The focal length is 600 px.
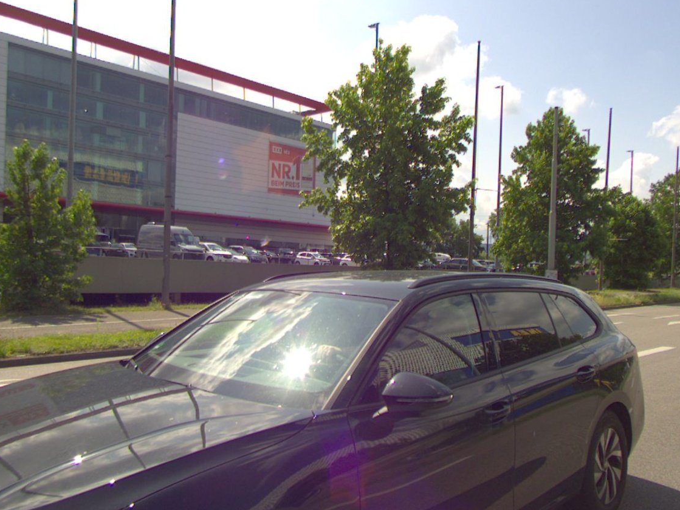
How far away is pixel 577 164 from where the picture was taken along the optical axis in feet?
115

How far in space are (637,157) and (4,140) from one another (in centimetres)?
6989

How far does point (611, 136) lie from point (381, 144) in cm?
2306

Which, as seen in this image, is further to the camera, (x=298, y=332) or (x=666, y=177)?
(x=666, y=177)

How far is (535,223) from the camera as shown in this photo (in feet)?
122

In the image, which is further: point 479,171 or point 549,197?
point 549,197

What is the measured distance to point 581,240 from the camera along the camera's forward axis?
119 feet

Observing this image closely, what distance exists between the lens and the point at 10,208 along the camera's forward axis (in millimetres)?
14401

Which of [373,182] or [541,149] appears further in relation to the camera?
[541,149]

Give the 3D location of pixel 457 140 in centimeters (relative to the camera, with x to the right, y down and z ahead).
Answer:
(464, -442, 2524)

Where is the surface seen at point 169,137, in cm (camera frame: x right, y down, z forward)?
(-477, -316, 1640)

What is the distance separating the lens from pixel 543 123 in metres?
37.1

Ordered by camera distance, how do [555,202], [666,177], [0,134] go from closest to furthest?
[555,202] → [666,177] → [0,134]

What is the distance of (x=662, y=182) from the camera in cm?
5822

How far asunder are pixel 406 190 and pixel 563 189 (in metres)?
13.9

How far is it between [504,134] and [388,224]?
24531mm

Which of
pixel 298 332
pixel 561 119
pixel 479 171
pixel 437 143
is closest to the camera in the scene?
pixel 298 332

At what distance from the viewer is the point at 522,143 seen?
125ft

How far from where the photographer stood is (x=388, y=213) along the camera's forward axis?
77.3ft

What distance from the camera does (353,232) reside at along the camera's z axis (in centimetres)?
2525

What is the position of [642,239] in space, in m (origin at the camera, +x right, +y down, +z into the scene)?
(21.15, -1.04, 46.19)

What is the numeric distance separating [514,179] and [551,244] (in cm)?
426

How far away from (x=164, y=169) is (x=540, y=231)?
81.6 feet
